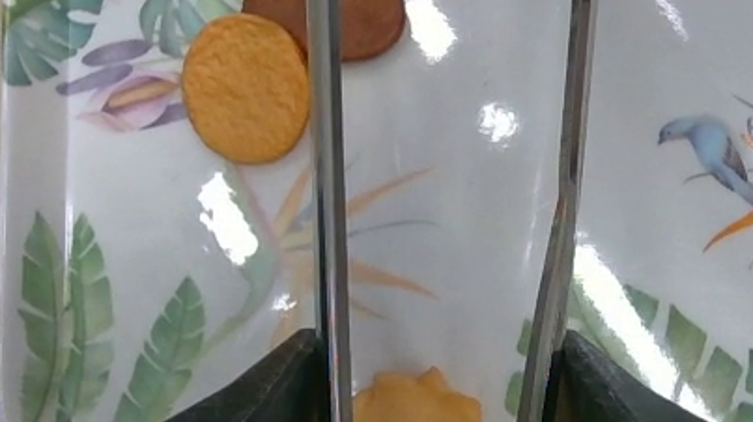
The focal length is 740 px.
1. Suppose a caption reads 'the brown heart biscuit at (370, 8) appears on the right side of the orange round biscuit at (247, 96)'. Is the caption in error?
no
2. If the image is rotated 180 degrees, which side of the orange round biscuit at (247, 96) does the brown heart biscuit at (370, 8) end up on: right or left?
left
